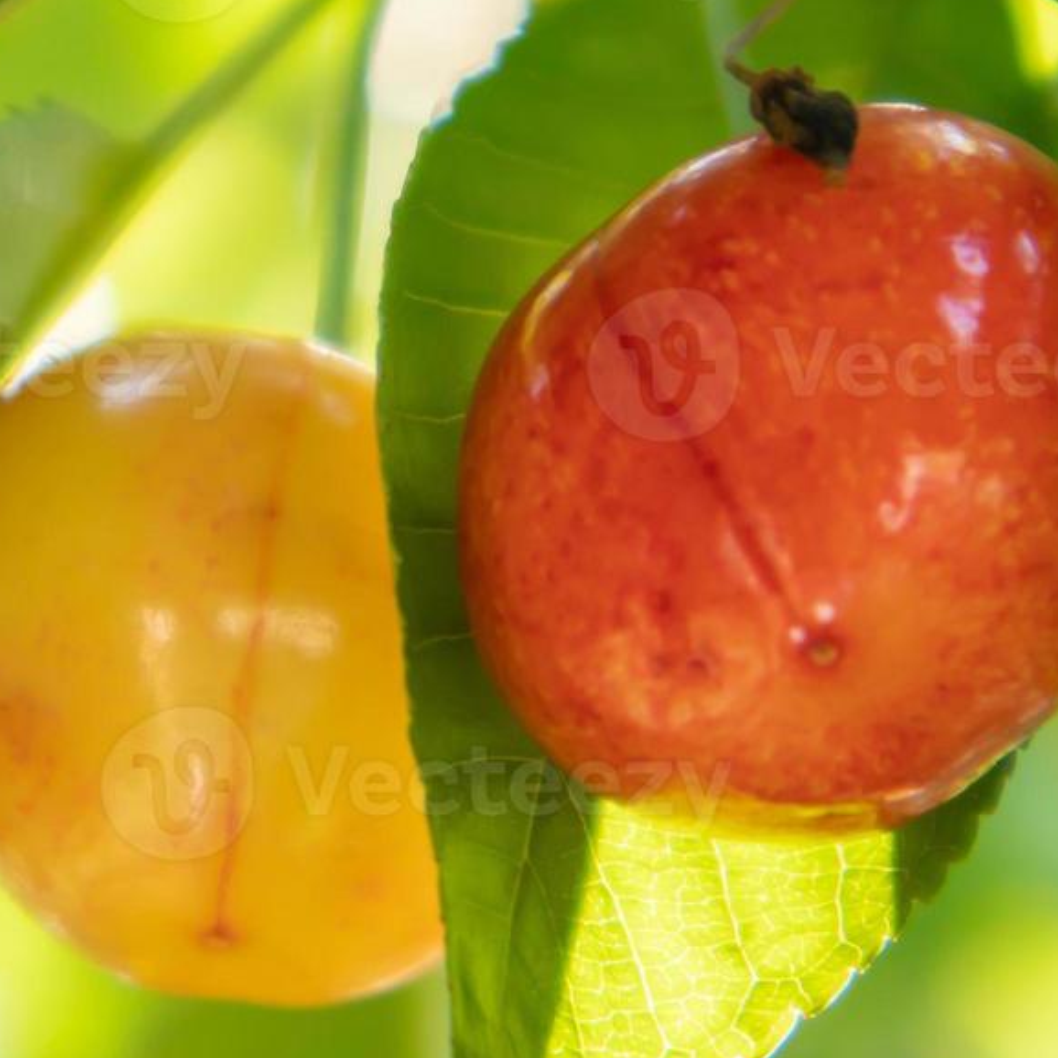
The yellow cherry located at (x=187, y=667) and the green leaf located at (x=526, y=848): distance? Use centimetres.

1.4 centimetres or so.

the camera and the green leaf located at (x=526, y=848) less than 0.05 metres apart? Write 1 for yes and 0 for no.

0

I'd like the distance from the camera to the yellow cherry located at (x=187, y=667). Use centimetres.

Roughly 12.6 centimetres from the viewpoint.

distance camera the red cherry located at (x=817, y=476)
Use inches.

I'd estimate 4.3 inches.

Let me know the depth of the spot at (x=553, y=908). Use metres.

Looks like 0.116 metres.

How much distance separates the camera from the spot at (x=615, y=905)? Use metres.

It's 0.117 metres away.

